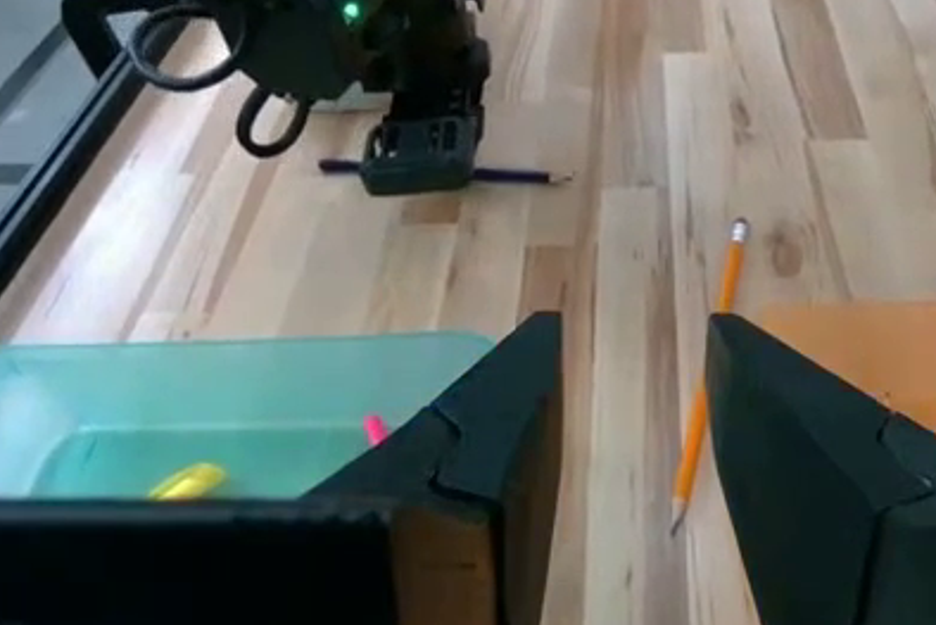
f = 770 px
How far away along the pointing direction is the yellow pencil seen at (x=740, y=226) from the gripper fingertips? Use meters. Roughly 0.334 meters.
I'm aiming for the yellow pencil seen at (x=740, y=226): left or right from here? Easy: right.
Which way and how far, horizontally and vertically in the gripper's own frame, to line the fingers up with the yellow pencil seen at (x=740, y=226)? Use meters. Go 0.085 meters right and 0.106 meters down.
